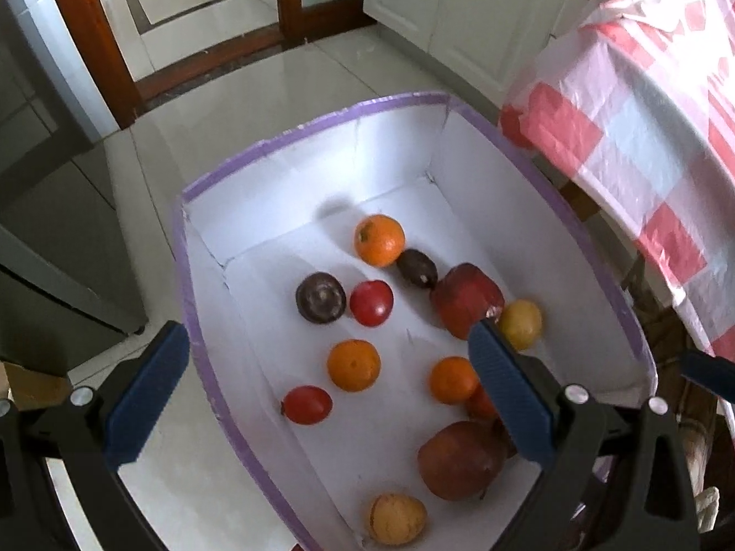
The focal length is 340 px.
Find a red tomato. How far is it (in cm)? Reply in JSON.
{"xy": [373, 297], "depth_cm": 26.4}
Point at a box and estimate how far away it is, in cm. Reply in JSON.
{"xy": [274, 217], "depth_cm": 29.4}
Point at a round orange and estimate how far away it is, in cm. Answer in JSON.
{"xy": [354, 362], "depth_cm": 23.6}
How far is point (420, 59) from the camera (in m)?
1.161
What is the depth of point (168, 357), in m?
0.090
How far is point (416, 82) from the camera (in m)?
1.123
